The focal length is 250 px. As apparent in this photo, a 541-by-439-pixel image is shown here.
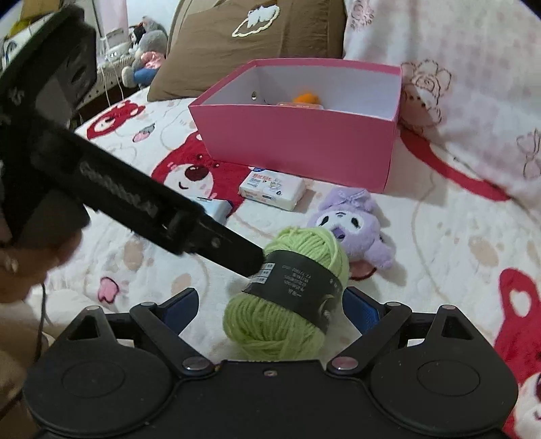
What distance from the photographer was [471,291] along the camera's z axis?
19.4 cm

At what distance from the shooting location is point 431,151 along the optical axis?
32.7cm

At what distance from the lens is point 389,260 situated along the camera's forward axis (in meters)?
0.210

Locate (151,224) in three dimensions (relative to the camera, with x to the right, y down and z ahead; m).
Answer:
(-0.047, -0.004, 0.093)

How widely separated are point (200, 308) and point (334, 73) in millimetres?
422

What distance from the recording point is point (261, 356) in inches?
6.37

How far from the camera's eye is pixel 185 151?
43.6 cm

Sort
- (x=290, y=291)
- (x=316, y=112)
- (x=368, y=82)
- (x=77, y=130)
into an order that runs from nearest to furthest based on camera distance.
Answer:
1. (x=290, y=291)
2. (x=316, y=112)
3. (x=368, y=82)
4. (x=77, y=130)

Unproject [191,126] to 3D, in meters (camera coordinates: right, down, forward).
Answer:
(-0.174, -0.238, 0.506)

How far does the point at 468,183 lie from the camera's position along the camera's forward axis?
0.276 metres

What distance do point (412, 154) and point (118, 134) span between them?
703 millimetres

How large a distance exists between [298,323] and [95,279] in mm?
270

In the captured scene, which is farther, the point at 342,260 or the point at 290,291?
the point at 342,260

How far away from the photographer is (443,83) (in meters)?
0.272

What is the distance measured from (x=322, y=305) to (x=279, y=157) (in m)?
0.224

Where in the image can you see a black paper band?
[290, 297]

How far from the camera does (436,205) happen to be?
0.874 feet

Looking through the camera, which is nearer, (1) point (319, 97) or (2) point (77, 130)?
(1) point (319, 97)
